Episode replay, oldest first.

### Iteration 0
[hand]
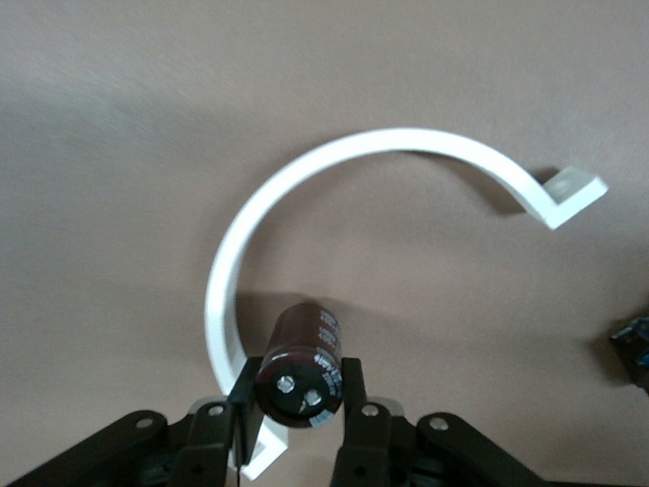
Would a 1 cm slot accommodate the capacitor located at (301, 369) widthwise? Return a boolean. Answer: false

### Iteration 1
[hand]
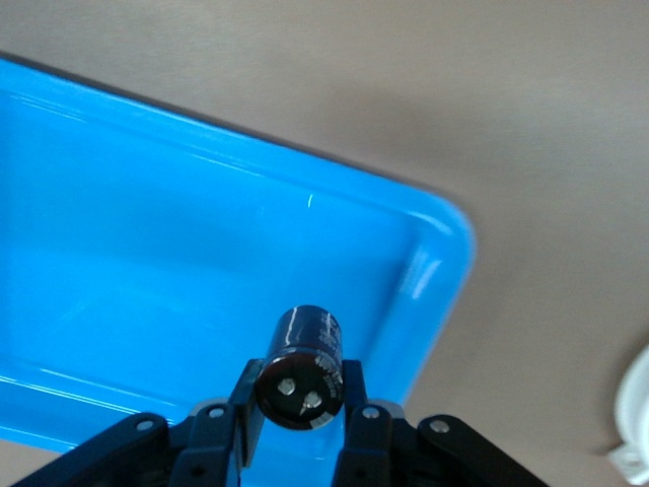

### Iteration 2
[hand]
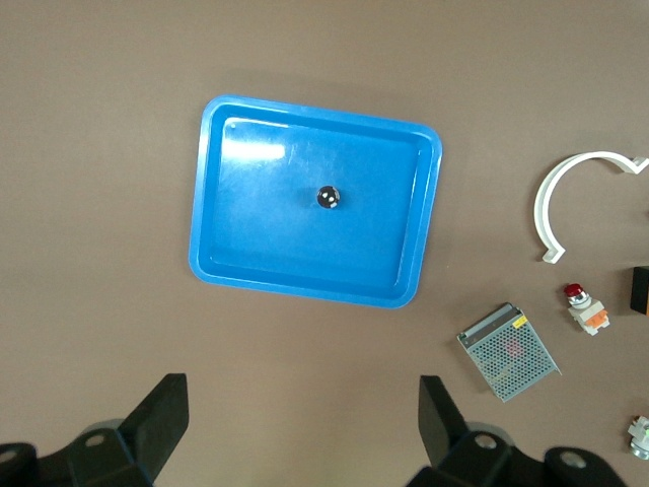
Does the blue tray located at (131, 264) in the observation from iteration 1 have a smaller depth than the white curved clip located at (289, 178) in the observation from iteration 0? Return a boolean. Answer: false
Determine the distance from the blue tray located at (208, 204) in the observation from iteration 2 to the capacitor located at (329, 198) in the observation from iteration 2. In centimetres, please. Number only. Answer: 17.8
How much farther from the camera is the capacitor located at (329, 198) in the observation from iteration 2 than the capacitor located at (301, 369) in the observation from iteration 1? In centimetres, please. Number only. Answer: 39.4
